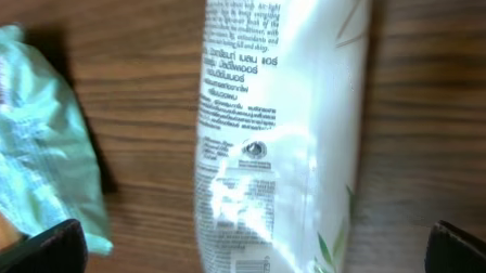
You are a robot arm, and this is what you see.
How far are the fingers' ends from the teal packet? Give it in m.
0.151 meters
